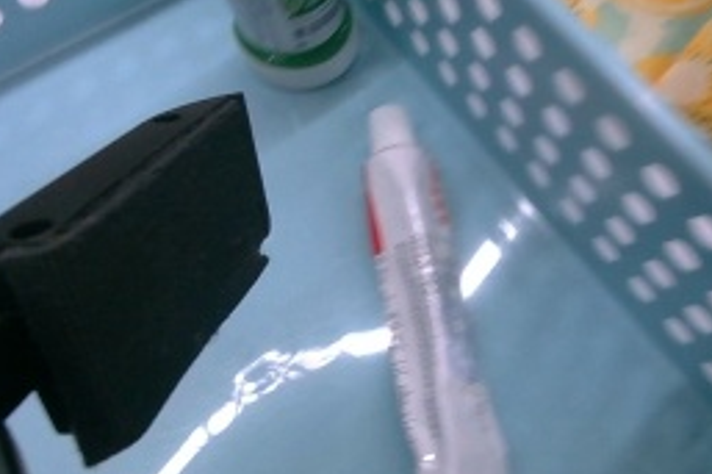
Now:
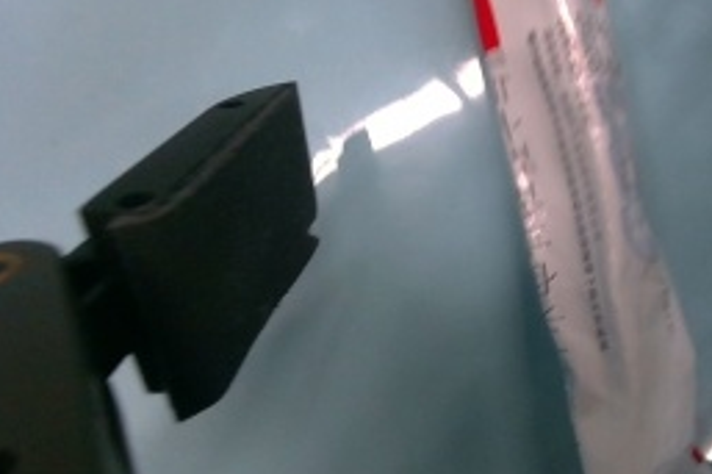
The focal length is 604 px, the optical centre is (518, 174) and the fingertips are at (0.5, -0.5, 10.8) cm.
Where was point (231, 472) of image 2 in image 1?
out of view
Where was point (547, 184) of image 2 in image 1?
[405, 333]
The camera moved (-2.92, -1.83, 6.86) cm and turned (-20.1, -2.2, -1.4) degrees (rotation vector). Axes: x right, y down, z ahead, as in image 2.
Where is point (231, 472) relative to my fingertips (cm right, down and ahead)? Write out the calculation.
Same point in image 1: out of view, so can't triangulate
Depth ≈ 11.4 cm
Right of the camera = (x - centre x) · depth / focal length = (231 - 518) · 11.4 / 604 = -5.4 cm
Down from the camera = (y - centre y) · depth / focal length = (472 - 174) · 11.4 / 604 = 5.6 cm
From the fingertips = (right, down, depth) - fingertips = (-5.4, 5.6, 11.4) - (0.5, -0.5, 10.8) = (-5.9, 6.1, 0.6) cm
Is that point where the fingertips would close? no
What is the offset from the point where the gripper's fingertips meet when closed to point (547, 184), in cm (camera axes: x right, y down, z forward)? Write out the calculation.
Same point in image 1: (405, 333)
Lens distortion: small
With the camera's turn undone = (405, 333) rotated by (20.1, 2.2, 1.4) degrees = (431, 115)
Disparity in x = 431 - 547 = -116 px
Pixels from centre = 431 - 518 = -87 px
Depth = (focal length · move right - pixels from centre · move ahead) / disparity = (604 · (-2.92) - (-87) · 6.86) / (-116) = (-1763.68 - (-596.82)) / (-116) = -1166.86 / (-116) = 10.1 cm
Right of the camera = (x - centre x) · depth / focal length = (547 - 518) · 10.1 / 604 = 0.5 cm
Down from the camera = (y - centre y) · depth / focal length = (184 - 174) · 10.1 / 604 = 0.2 cm
From the fingertips = (right, down, depth) - fingertips = (0.5, 0.2, 10.1) - (0.5, -0.5, 10.8) = (0.0, 0.7, -0.7) cm
Is that point where the fingertips would close? yes
